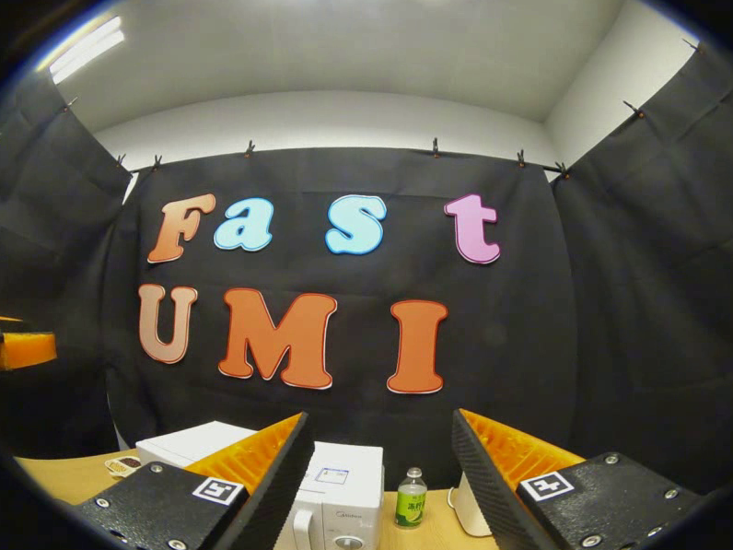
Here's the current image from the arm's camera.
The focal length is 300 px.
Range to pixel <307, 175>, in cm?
102.4 centimeters from the camera.
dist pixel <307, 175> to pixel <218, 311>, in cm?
About 62.9 centimeters apart.
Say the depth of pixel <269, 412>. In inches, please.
Close to 29.1 inches.
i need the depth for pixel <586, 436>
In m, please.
Pixel <586, 436> sits about 0.577 meters away.
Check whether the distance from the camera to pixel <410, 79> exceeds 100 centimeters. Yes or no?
yes
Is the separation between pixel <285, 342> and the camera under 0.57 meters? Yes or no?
no
